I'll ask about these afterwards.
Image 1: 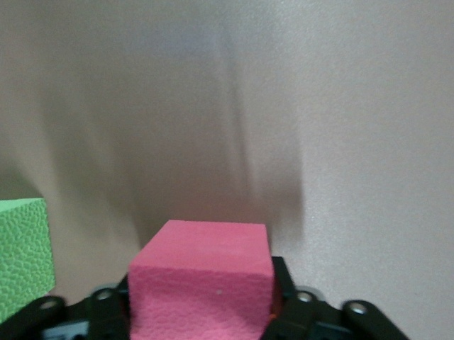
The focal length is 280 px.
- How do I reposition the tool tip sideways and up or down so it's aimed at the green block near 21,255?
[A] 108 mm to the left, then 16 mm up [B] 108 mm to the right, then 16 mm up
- A
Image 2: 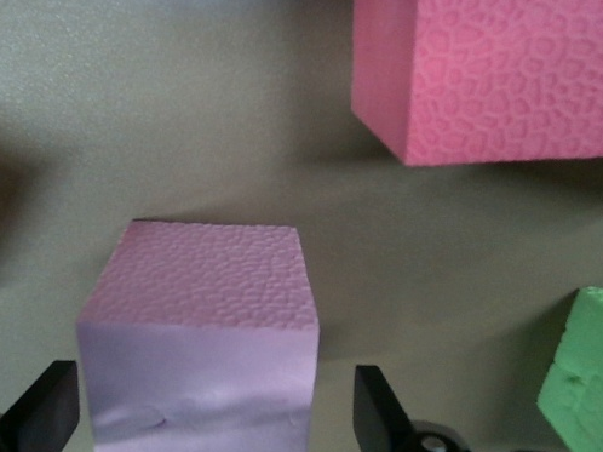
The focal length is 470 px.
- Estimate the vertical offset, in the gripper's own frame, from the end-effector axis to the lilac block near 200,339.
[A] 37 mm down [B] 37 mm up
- B
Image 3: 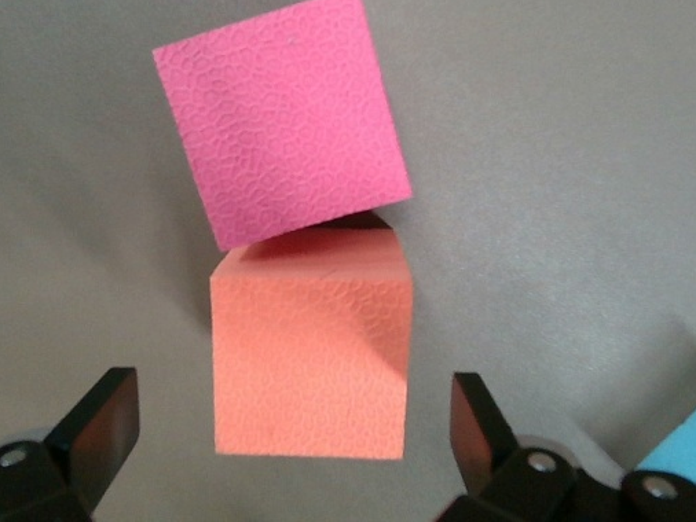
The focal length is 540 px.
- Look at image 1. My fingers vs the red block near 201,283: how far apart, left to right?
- 1 mm to the left.
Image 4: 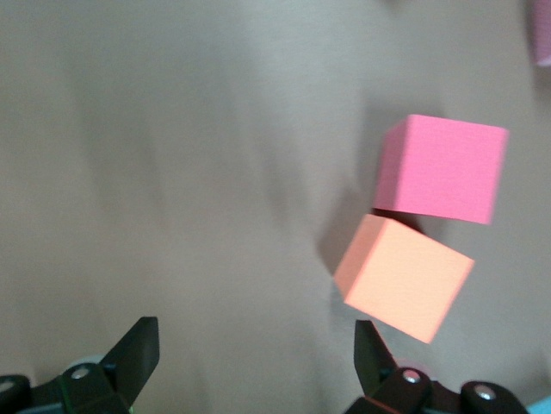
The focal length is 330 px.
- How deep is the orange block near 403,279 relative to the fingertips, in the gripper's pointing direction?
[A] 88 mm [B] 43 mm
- B
